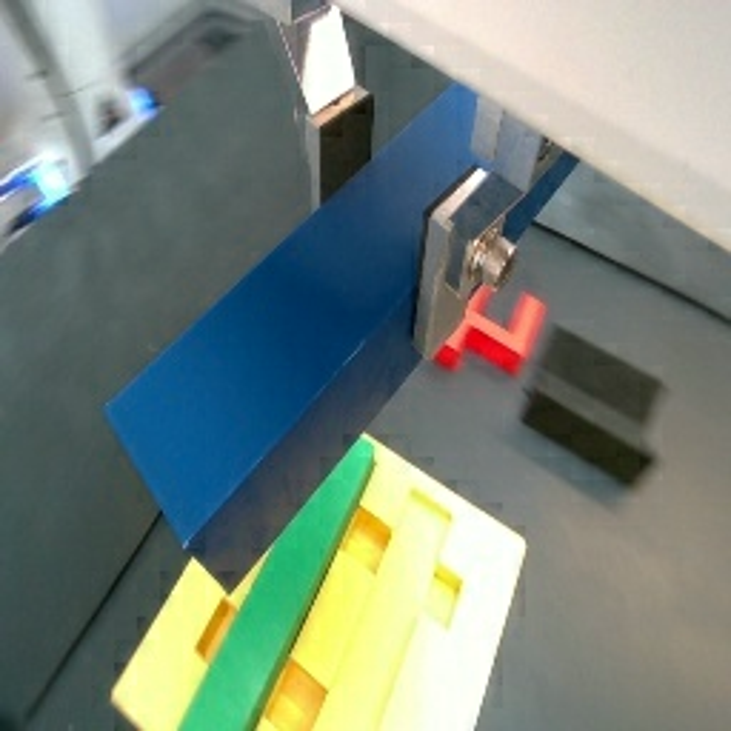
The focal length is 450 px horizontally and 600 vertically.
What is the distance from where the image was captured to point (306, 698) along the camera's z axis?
0.34 meters

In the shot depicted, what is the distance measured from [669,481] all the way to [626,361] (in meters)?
0.11

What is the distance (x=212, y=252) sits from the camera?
46.6cm

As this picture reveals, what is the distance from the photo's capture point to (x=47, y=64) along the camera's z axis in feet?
1.66

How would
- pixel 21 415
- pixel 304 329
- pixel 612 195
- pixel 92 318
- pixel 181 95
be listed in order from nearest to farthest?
pixel 304 329 → pixel 21 415 → pixel 92 318 → pixel 181 95 → pixel 612 195

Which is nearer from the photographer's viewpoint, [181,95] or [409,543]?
[409,543]

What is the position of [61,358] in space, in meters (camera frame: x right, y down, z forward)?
(-0.248, -0.007, 0.372)

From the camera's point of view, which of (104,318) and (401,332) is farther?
(104,318)

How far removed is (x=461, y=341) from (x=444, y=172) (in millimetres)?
339

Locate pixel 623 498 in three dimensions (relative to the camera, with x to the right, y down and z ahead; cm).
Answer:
(26.4, 9.6, 43.9)

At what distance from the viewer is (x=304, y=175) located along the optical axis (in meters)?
0.55

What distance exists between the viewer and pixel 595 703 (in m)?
0.36

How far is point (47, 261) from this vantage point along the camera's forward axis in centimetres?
36.5

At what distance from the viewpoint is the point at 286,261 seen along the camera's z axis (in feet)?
0.46

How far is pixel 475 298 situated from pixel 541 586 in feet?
0.78

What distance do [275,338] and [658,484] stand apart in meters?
0.46

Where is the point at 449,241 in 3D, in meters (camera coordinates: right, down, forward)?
(0.024, -0.025, 0.117)

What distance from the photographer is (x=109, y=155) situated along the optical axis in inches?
15.72

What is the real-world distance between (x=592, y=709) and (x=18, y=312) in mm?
519

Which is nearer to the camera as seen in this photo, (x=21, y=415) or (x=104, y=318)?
(x=21, y=415)

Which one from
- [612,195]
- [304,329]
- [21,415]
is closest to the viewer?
[304,329]

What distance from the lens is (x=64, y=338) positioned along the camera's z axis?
14.70 inches
